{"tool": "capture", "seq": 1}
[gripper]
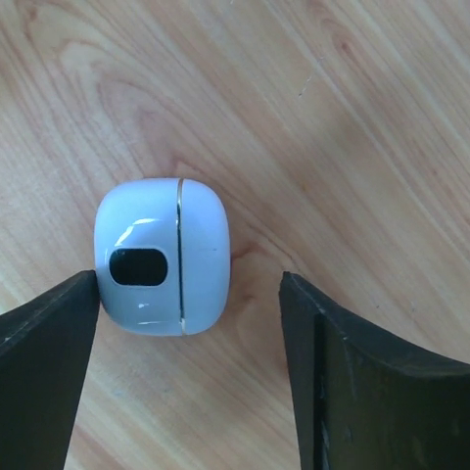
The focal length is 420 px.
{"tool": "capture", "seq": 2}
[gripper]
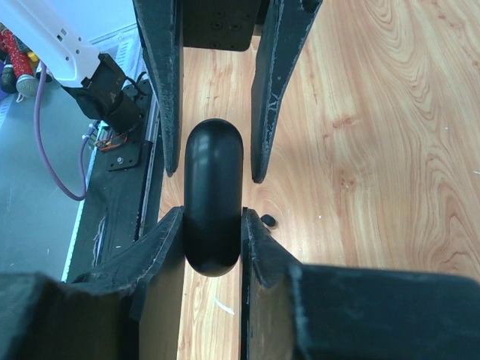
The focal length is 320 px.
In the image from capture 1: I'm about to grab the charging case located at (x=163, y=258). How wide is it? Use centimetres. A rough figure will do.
about 4 cm
